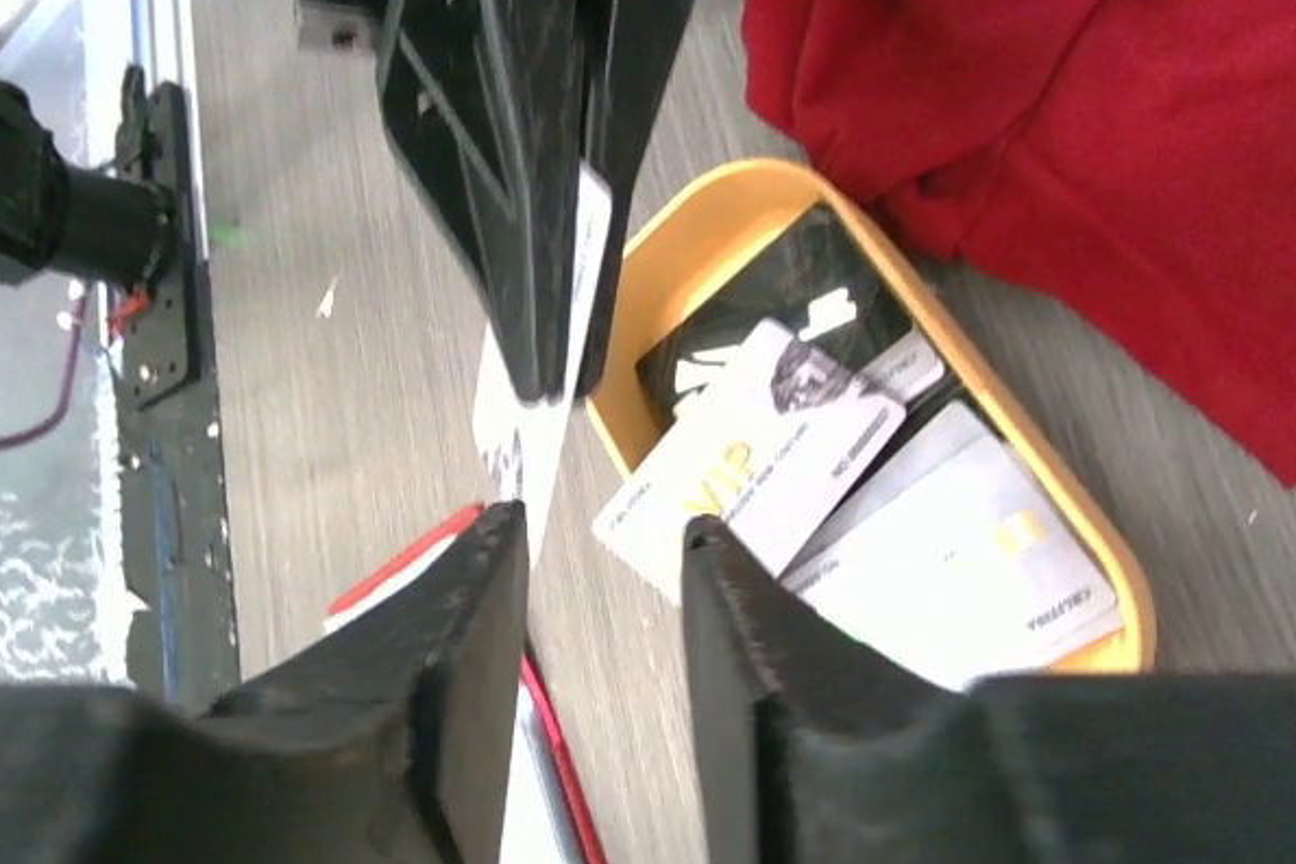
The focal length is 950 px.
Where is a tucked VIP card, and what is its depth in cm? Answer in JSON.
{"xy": [763, 458], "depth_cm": 27.6}
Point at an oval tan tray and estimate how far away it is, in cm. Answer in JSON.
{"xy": [750, 196], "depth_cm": 29.3}
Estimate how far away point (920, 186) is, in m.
0.272
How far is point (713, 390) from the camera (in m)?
0.290
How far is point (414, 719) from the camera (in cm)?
6.9
